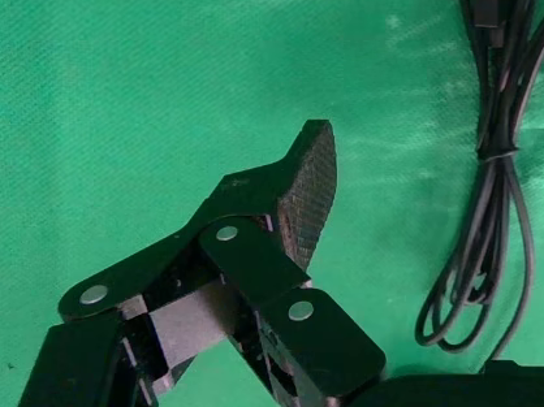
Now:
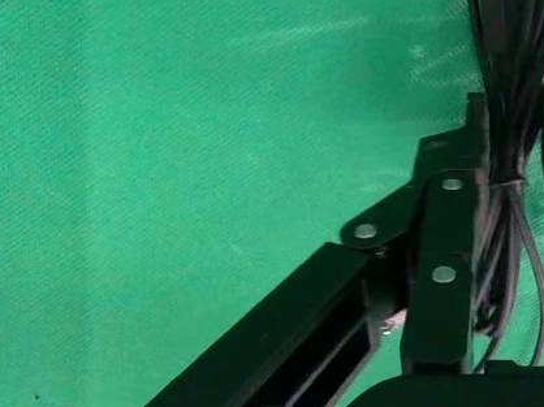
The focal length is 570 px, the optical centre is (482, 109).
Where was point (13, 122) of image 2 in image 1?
out of view
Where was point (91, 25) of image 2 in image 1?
out of view
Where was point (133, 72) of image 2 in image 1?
[103, 39]
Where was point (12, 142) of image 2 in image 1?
out of view
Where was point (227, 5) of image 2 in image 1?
out of view
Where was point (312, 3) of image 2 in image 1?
out of view
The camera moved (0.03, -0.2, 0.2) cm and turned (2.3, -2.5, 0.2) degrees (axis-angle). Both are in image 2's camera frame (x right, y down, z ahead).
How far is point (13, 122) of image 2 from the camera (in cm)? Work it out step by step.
Match in image 1: out of view, so can't triangulate
Depth by eye ≈ 16.4 cm
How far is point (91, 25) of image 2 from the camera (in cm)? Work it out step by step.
Match in image 1: out of view, so can't triangulate
Depth by eye ≈ 15.9 cm
